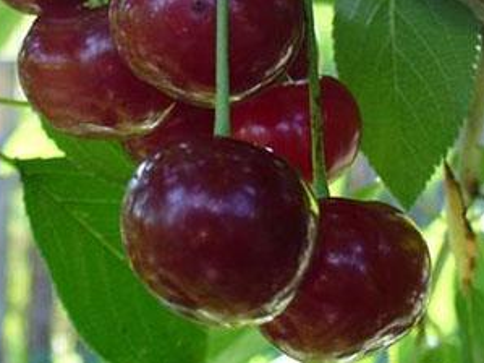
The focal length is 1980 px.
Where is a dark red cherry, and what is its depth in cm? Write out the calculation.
Position in the image: (219, 229)
Opposite edges: (135, 174), (297, 282)
Span in pixels = sqrt((297 - 135)**2 + (282 - 174)**2) = 195 px
True span ~ 1.9 cm
Depth = focal length * true span / span in pixels = 1980 * 1.9 / 195 = 19.3 cm
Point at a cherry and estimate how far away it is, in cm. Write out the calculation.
Position in the image: (188, 20)
Opposite edges: (110, 4), (300, 36)
Span in pixels = sqrt((300 - 110)**2 + (36 - 4)**2) = 193 px
True span ~ 2.0 cm
Depth = focal length * true span / span in pixels = 1980 * 2.0 / 193 = 20.5 cm
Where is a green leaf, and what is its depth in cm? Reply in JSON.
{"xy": [405, 70], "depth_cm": 26.4}
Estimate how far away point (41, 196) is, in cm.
28.7
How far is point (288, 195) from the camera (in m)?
0.196
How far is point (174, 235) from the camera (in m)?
0.195
